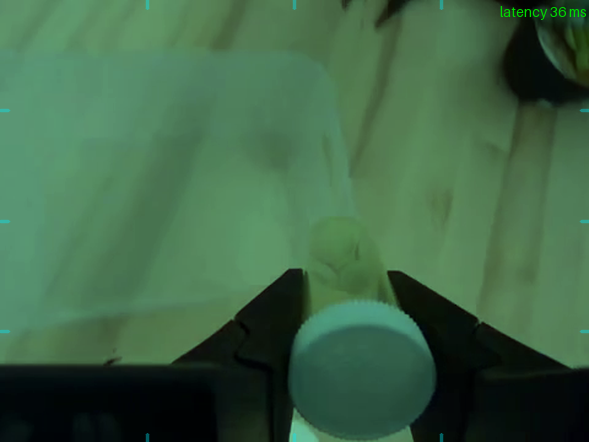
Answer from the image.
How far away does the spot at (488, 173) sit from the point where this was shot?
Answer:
About 13.6 inches
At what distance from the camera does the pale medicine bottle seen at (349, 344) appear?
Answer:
About 2.6 inches
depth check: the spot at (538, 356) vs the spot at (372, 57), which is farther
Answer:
The spot at (372, 57)
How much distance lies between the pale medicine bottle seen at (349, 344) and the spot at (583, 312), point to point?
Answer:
About 14.3 inches
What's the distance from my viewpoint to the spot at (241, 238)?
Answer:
About 11.2 inches
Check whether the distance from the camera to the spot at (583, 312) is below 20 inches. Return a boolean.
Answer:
True
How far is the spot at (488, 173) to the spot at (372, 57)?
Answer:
About 5.7 inches
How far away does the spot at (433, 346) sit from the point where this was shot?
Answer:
About 2.8 inches
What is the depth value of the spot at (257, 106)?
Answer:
About 12.3 inches
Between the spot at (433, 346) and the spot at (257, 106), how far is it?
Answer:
About 10.7 inches
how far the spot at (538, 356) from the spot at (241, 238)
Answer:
About 9.3 inches
